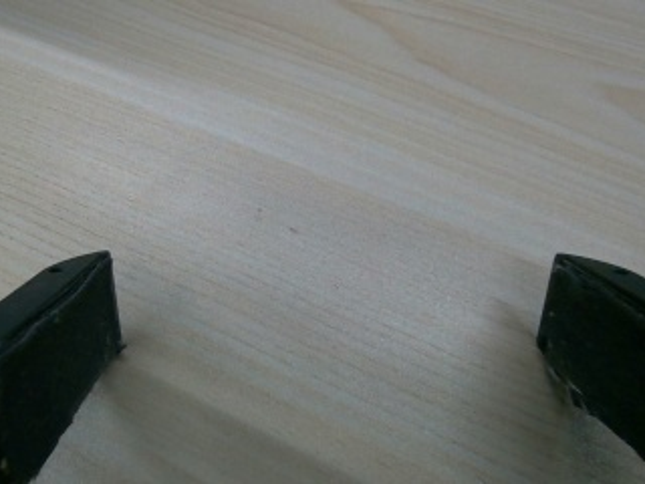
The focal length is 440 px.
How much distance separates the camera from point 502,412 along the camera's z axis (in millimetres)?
94

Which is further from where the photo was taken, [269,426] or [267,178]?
[267,178]

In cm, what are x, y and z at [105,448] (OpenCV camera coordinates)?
(-4.4, 4.2, 8.4)

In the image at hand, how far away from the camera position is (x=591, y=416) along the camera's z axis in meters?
0.095

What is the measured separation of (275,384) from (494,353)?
4.9 cm

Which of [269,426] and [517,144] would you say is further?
[517,144]

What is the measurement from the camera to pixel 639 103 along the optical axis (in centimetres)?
13.7

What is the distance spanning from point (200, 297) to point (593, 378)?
7.8 centimetres

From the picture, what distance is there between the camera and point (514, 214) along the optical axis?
117 mm

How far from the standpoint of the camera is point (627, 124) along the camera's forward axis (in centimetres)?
13.4

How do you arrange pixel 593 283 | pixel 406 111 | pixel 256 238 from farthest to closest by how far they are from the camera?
pixel 406 111 → pixel 256 238 → pixel 593 283

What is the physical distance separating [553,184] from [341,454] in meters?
0.089

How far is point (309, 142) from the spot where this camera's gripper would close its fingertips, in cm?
3.6

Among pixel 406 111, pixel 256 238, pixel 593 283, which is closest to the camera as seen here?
pixel 593 283

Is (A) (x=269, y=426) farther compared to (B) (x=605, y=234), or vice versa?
(B) (x=605, y=234)

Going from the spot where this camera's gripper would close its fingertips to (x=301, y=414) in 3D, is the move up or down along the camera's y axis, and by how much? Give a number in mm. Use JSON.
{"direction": "down", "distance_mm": 29}

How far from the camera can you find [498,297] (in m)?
0.106

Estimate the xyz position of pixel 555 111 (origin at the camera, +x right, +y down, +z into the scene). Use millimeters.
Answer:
(68, -38, 134)

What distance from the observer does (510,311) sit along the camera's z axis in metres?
0.105

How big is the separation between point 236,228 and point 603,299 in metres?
0.077

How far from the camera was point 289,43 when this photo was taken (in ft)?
0.462

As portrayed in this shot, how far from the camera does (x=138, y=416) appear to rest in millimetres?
88

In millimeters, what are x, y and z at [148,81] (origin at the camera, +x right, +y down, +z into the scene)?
(-53, -49, 130)

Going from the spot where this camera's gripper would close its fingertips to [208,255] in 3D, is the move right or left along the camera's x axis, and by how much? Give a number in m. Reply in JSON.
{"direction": "left", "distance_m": 0.028}

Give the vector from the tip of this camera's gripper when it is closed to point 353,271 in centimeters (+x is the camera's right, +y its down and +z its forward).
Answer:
(0.7, 0.1, -0.7)

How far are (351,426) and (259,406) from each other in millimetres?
20

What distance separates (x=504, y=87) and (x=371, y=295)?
8.1 centimetres
